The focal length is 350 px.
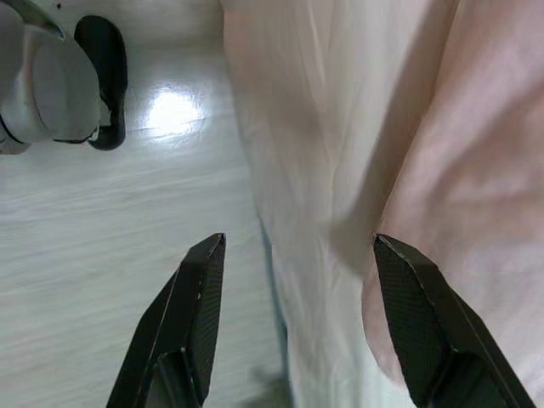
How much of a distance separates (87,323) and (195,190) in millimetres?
311

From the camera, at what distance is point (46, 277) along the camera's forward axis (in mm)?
591

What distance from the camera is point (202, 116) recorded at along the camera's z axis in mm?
596

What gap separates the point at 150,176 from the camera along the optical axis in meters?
0.590

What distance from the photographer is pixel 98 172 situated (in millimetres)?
565

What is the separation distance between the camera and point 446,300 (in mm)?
80

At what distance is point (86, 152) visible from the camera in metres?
0.558

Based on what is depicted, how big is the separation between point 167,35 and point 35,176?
0.305m

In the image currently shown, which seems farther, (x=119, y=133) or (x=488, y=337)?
(x=119, y=133)

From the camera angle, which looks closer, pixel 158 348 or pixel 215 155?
pixel 158 348

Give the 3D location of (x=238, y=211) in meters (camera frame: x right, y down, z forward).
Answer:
(-0.065, 0.021, 0.656)

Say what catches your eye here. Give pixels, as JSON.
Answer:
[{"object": "pink pillow", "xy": [476, 170]}, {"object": "hanging sheet", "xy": [314, 152]}]

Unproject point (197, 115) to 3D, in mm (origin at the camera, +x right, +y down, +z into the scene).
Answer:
(-130, -147, 593)

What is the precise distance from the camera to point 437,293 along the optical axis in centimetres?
8.1

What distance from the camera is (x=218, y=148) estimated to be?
616mm

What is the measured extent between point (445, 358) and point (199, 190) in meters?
0.575

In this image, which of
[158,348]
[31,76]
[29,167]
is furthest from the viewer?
[29,167]

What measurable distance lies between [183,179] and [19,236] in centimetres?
27.7
